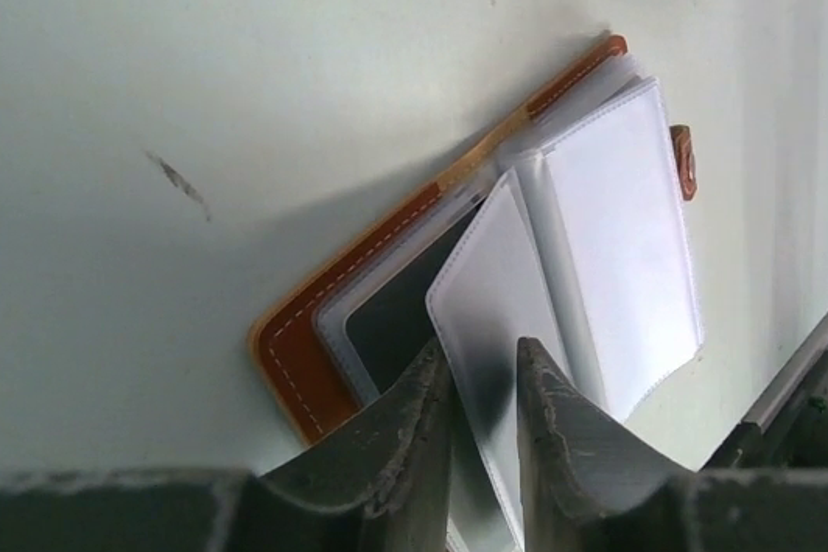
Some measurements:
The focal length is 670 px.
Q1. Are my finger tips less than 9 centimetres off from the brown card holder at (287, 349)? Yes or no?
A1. Yes.

